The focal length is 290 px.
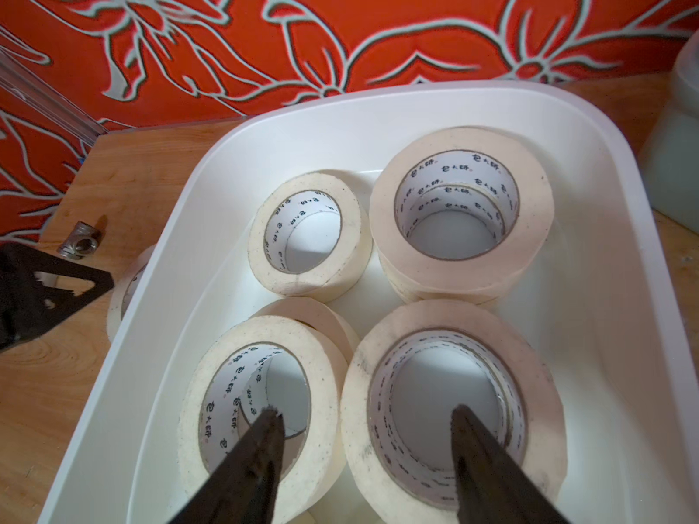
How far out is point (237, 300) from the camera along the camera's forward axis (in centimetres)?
32.0

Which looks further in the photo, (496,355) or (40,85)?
(40,85)

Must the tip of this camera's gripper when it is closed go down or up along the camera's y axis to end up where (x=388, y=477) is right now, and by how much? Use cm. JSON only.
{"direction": "down", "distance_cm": 5.7}

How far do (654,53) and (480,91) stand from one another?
0.706 ft

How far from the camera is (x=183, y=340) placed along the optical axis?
276 mm

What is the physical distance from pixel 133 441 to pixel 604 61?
0.534 meters

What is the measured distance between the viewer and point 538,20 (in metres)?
0.266

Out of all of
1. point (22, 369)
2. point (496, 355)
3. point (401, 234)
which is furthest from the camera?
point (22, 369)

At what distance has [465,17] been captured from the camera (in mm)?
280

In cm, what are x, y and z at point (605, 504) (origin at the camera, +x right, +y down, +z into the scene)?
(14.3, 12.6, 15.9)

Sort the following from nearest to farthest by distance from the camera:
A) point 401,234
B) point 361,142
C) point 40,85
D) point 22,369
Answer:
point 401,234 → point 361,142 → point 22,369 → point 40,85

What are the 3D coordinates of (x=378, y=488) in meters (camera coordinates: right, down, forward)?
(0.016, 0.111, 0.156)

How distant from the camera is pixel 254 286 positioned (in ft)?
1.051

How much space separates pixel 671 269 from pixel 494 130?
16.0 centimetres

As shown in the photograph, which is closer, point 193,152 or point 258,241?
point 258,241

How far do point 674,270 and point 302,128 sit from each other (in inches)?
12.40

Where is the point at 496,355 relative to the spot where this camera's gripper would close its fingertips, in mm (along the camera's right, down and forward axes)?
(74, -2, 60)

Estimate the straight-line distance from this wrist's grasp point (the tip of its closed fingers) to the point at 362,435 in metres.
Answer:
0.082

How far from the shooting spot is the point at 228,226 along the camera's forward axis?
1.039ft

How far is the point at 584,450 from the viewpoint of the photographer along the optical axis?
17.8 centimetres

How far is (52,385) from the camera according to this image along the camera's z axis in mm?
374

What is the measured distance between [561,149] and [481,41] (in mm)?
174

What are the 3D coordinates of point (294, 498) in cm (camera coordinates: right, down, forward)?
(-3.0, 12.1, 16.6)

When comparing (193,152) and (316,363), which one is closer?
(316,363)

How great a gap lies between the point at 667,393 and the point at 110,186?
2.201 feet

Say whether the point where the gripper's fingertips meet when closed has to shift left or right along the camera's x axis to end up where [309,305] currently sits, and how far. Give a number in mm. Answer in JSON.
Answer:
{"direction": "left", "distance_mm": 38}

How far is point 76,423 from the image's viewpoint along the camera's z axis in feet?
1.119
